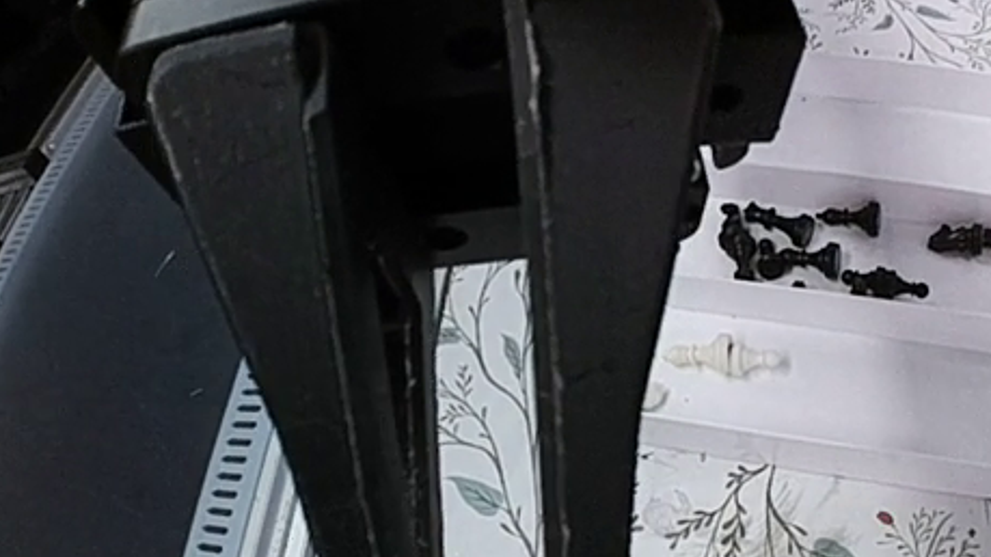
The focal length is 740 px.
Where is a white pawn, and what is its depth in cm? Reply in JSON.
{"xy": [722, 355], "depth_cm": 36.2}
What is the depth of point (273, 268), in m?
0.072
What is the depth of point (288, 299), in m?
0.073
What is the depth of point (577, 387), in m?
0.074
